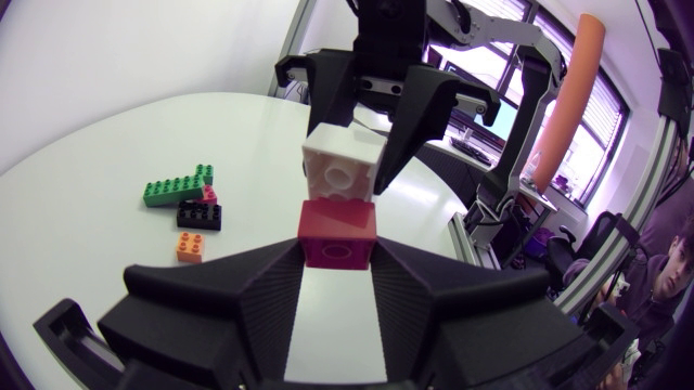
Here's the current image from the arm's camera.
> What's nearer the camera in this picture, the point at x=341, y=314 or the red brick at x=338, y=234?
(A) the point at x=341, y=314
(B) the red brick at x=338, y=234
B
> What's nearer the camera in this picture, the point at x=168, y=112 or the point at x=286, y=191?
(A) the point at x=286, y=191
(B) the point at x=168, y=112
A
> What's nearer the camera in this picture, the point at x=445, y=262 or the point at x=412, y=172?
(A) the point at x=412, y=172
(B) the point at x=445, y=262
B
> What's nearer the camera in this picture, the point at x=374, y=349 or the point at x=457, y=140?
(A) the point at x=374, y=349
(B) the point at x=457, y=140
A
